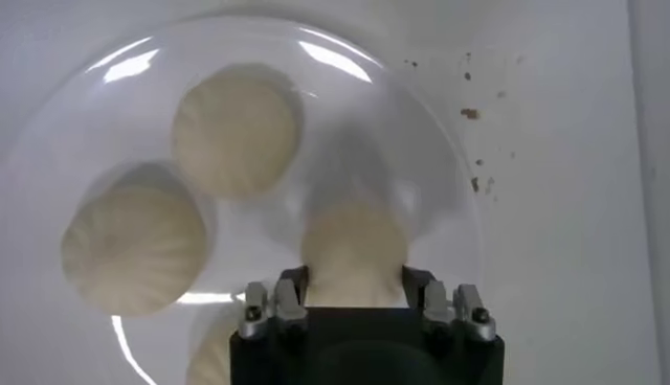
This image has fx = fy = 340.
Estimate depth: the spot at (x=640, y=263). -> From the viewpoint of this photo, the spot at (x=640, y=263) is 28.6 cm away.
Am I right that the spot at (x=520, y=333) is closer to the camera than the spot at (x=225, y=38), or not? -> no
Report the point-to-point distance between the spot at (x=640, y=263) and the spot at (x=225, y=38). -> distance from the spot at (x=640, y=263) to the spot at (x=225, y=38) is roughly 37.2 cm
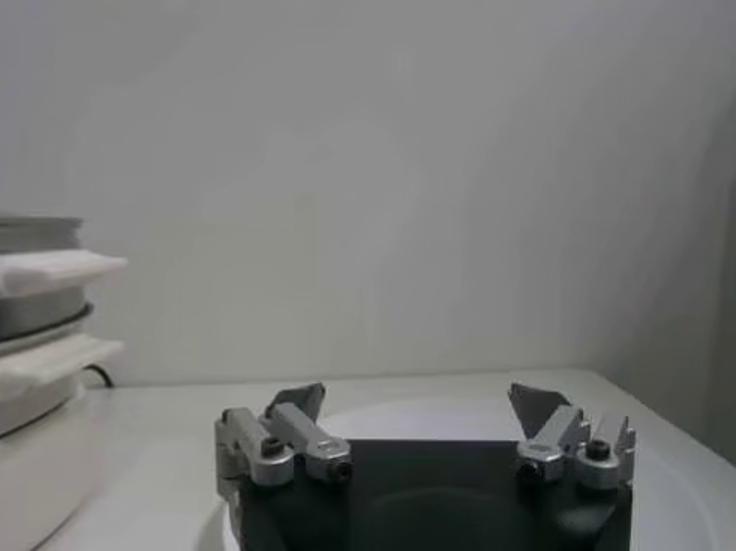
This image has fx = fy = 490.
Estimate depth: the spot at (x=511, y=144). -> From the viewpoint of this photo, the spot at (x=511, y=144) is 62.7 cm away.
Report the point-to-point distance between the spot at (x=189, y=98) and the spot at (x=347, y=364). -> distance from the spot at (x=189, y=98) to the spot at (x=347, y=364) is roughly 39.6 cm
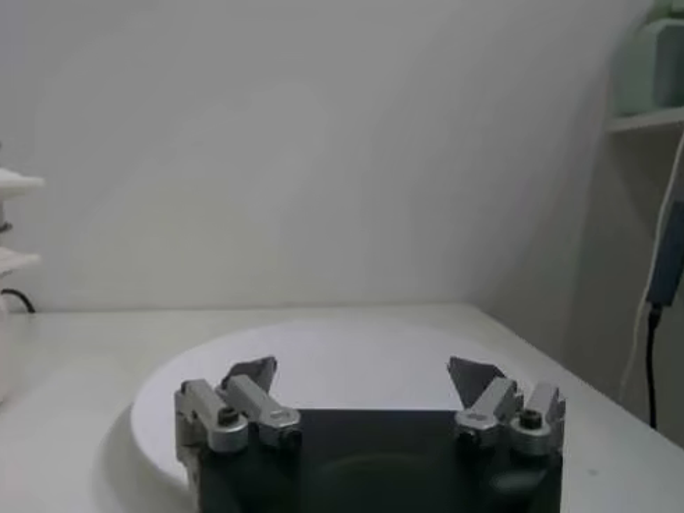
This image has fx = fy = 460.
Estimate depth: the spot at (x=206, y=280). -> From the viewpoint of this photo, the spot at (x=206, y=280) is 67.2 cm away.
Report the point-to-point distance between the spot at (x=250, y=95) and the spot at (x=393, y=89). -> distance from the spot at (x=250, y=95) to the spot at (x=393, y=89) is roughly 20.2 cm
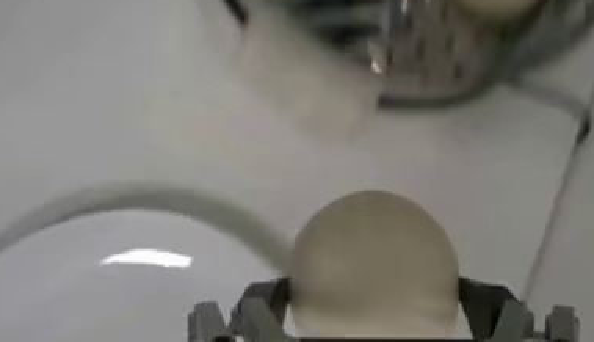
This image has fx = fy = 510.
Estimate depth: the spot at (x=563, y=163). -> From the viewpoint of this photo, the spot at (x=563, y=163) is 54.5 cm away.
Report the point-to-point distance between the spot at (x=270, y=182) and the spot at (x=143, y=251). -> distance from the spot at (x=270, y=182) to the spot at (x=143, y=251) is roughly 12.4 cm
